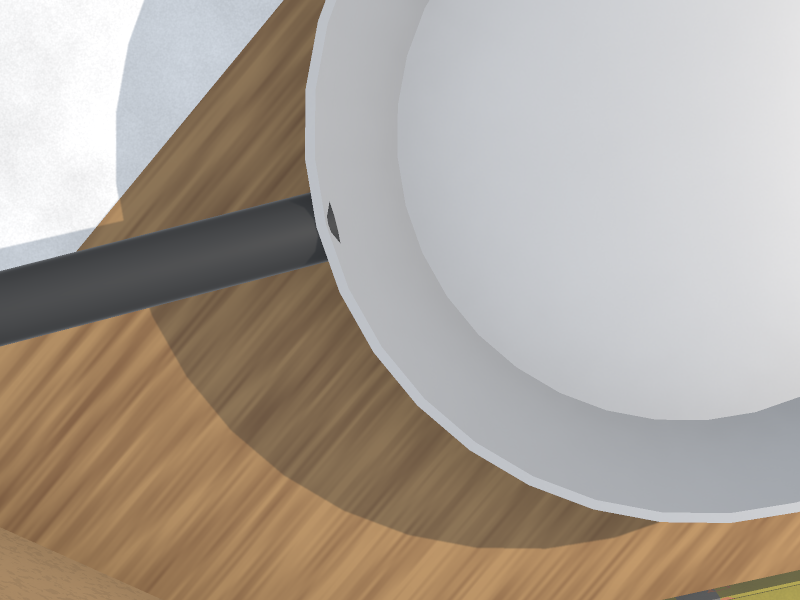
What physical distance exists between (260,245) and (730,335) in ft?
0.52

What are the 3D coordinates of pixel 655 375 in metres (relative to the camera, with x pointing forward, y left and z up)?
(0.633, -0.083, -0.024)

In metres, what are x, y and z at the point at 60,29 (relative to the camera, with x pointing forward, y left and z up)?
(0.637, 0.111, 0.088)

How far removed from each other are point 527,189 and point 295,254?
8.5 centimetres

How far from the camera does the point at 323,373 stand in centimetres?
64.0

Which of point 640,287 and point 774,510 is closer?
point 774,510

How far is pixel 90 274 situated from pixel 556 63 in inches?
6.49

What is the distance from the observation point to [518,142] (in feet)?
2.07

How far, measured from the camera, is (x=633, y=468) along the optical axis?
0.61 m

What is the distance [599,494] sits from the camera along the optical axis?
597mm

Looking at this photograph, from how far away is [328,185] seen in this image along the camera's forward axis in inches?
23.46

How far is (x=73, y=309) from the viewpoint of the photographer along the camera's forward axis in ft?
1.91

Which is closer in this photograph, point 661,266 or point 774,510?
point 774,510

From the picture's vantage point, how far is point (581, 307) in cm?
63.3

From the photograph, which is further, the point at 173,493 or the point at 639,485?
the point at 173,493

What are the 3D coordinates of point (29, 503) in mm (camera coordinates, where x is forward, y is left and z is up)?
(644, 122, -67)

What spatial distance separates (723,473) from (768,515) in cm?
2.3

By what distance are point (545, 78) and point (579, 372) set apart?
0.10m

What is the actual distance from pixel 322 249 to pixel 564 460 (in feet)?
0.33

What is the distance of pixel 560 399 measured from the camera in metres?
0.63

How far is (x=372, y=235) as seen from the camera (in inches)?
24.08
